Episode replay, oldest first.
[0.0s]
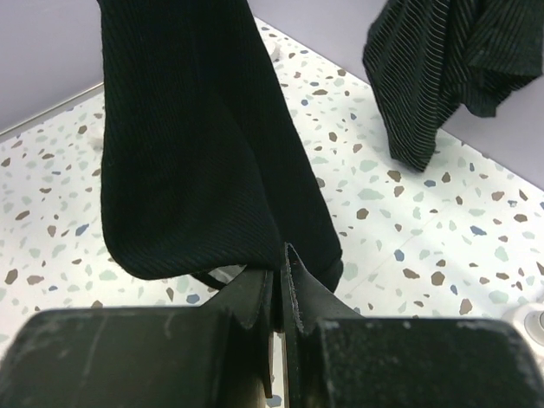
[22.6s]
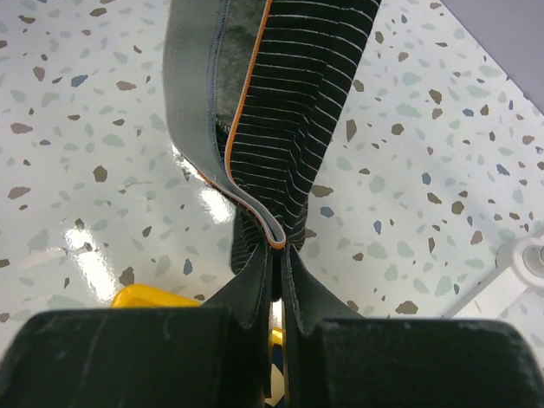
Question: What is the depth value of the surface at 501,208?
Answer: 40.5 cm

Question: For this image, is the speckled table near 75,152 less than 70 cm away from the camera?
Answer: Yes

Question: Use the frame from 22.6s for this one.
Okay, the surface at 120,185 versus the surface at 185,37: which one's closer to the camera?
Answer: The surface at 185,37

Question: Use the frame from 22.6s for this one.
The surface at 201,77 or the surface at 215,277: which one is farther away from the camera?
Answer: The surface at 215,277

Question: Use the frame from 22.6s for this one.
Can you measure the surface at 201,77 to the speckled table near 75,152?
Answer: 29.6 cm

